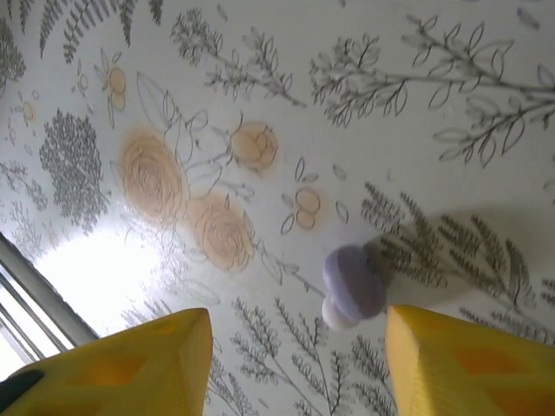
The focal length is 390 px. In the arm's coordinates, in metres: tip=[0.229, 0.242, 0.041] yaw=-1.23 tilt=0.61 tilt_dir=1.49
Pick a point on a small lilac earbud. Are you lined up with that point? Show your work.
Small lilac earbud: pixel (356, 297)
Spot straight below the gripper: (333, 292)
Gap right in the picture ≈ 0.006 m
Gap up in the picture ≈ 0.000 m
Picture right, in the arm's axes = (cos(yaw), sin(yaw)) = (cos(-1.23), sin(-1.23)) = (0.334, -0.942)
Picture up, in the arm's axes = (-sin(yaw), cos(yaw)) = (0.942, 0.334)
Move = gap right × picture right + gap up × picture up = 0.006 × (0.334, -0.942) + 0.000 × (0.942, 0.334) = (0.002, -0.006) m
Goal = tip + move = (0.229, 0.242) + (0.002, -0.006) = (0.231, 0.236) m
Length of the move = √(0.002² + (-0.006)²) = 0.006 m
Lined up (within 0.02 m)? 0.006 < 0.02, so yes
